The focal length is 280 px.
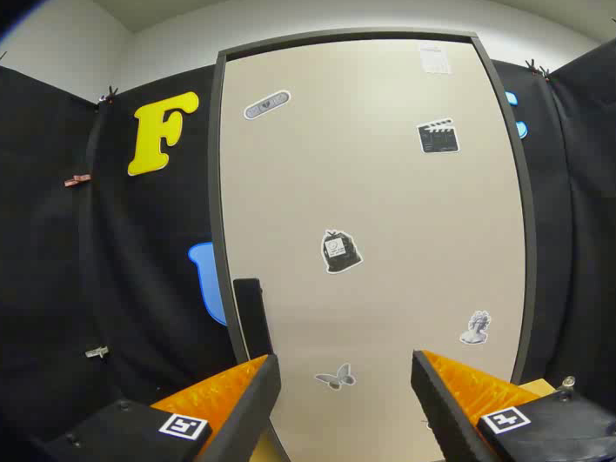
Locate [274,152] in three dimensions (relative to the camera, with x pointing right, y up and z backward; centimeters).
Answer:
(-4.3, 11.0, -33.7)

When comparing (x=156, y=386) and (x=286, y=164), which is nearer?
(x=286, y=164)

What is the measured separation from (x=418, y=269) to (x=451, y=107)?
235 millimetres

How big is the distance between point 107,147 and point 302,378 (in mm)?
1159

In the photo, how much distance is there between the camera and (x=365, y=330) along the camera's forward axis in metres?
0.31

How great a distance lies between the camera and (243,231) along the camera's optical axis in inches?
13.43

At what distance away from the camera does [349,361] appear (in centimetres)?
30.9

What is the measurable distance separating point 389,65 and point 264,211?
0.922 ft

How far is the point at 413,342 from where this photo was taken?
0.968 ft

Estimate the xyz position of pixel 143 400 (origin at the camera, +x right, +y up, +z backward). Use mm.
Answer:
(-682, -744, -779)

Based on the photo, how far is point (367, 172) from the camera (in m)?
0.31

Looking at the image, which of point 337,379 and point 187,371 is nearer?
point 337,379

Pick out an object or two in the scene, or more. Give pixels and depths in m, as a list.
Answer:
- clapperboard sticker (439,136): 0.295 m
- shoe cabinet (371,261): 0.308 m
- dark vertical handle (252,316): 0.331 m
- butterfly sticker (337,379): 0.311 m

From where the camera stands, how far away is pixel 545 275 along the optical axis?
0.72 metres

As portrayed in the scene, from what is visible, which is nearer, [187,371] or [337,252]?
[337,252]

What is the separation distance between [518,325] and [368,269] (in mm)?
217

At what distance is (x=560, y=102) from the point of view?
26.41 inches

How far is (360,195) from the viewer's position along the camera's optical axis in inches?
12.31
